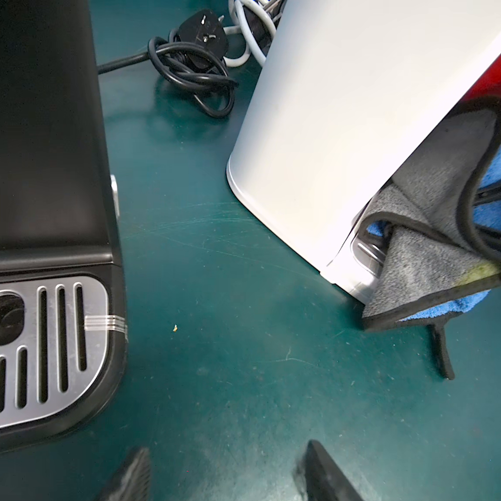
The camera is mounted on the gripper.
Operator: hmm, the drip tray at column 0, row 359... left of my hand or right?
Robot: left
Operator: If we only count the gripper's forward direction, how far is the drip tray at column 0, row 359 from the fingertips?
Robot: Estimated 4.7 centimetres.
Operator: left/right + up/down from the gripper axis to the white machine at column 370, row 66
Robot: Move 6.8 centimetres to the right and 10.5 centimetres up.
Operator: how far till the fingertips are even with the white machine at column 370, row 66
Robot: About 10.0 centimetres, forward only.
